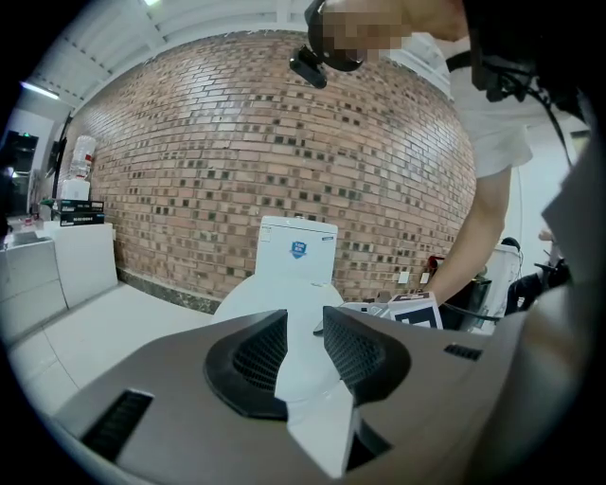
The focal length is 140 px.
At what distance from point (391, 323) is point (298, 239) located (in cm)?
54.3

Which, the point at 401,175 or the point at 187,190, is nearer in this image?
the point at 187,190

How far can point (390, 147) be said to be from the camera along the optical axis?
79.2 cm

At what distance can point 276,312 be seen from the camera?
0.331 feet

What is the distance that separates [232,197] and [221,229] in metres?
0.196

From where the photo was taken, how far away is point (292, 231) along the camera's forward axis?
60.0cm

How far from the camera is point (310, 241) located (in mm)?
603

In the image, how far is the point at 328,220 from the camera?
0.810 meters

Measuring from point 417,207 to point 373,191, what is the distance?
0.393 metres

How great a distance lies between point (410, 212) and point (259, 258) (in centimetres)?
101.1

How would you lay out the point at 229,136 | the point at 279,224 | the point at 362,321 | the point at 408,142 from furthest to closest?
1. the point at 408,142
2. the point at 229,136
3. the point at 279,224
4. the point at 362,321

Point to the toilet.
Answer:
(284, 283)

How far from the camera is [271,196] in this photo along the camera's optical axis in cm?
76.1

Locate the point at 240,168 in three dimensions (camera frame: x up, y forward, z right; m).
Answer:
(0.394, 0.721, -0.366)

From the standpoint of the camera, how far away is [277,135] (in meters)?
0.718

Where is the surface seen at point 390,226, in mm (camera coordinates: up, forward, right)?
(72, 859, 566)

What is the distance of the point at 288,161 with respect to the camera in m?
0.745

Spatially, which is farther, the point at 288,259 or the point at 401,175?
the point at 401,175
